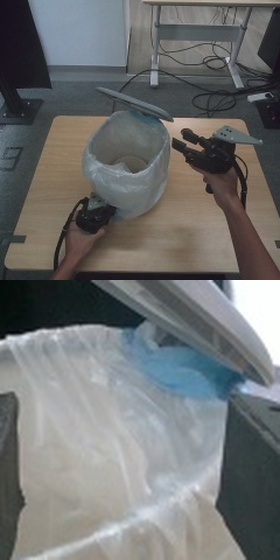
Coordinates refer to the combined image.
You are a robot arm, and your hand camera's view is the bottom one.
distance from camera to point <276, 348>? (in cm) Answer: 196.9
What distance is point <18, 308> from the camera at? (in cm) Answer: 153.7
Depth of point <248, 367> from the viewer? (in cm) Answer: 19.9
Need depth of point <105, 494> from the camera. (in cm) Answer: 32.9
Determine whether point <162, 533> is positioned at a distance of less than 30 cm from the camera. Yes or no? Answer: Yes
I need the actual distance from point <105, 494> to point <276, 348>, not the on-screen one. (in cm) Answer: 174.0
